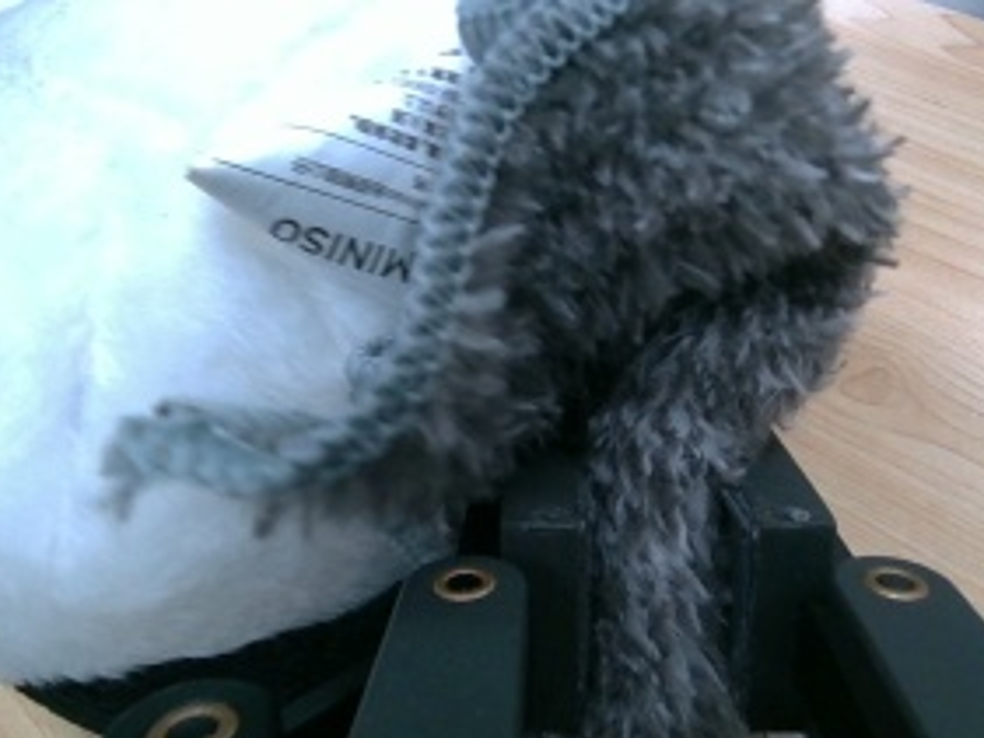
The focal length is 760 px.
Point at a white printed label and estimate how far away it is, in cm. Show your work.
Position in the image: (323, 173)
Endpoints: (251, 122), (433, 173)
Apparent size = √((433 − 251)² + (173 − 122)²) = 189 px
Real size ≈ 2.0 cm
Depth = focal length × real size ÷ apparent size = 760 × 2.0 ÷ 189 = 8.0 cm
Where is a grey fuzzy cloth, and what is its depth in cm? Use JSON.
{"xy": [660, 222], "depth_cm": 7.8}
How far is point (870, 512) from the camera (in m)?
0.190
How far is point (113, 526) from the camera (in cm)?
7.9
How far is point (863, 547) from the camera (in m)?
0.185
